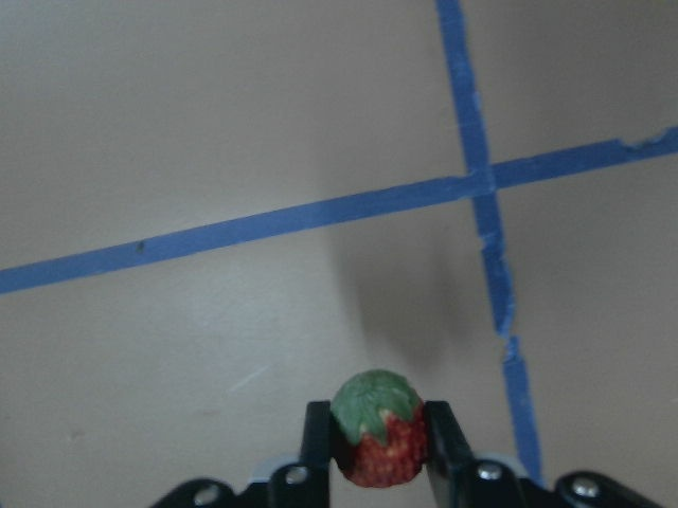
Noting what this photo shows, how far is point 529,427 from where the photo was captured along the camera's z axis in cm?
20.2

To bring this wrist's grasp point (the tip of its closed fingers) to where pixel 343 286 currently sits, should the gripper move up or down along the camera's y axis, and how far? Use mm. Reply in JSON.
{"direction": "up", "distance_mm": 46}

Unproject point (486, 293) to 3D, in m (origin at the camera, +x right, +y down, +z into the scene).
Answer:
(0.058, 0.015, 0.195)

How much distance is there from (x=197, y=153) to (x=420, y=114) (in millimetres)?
87

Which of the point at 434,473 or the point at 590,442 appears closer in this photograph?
the point at 434,473

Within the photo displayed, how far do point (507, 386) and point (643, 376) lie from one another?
0.177 feet

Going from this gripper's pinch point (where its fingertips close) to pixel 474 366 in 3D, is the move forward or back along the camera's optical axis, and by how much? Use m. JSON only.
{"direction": "forward", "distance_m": 0.039}

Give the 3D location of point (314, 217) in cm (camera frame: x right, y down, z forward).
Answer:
(-1.0, -1.5, 19.4)

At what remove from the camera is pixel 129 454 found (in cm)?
21.3

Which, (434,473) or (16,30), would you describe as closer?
(434,473)

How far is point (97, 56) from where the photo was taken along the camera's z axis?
7.45 inches

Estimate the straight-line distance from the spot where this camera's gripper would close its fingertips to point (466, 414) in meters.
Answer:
0.058

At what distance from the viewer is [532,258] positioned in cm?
19.2

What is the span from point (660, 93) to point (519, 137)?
5.3 cm

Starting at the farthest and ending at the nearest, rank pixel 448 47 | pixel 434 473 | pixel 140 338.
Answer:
pixel 140 338 → pixel 448 47 → pixel 434 473

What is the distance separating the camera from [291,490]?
0.351 ft

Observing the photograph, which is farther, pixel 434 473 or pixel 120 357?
pixel 120 357

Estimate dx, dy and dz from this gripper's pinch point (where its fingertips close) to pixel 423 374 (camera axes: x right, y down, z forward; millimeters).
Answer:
(22, -9, 40)

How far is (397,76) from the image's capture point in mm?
185

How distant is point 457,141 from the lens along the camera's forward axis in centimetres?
18.7

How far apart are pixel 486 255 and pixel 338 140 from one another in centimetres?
7.3

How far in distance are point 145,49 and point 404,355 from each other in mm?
157

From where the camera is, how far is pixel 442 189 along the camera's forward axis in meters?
0.190

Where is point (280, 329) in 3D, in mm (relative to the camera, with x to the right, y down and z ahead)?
(-25, 30, 201)

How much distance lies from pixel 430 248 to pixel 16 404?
18.9cm

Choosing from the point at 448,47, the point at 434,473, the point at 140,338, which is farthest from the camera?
the point at 140,338

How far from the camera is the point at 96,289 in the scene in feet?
0.665
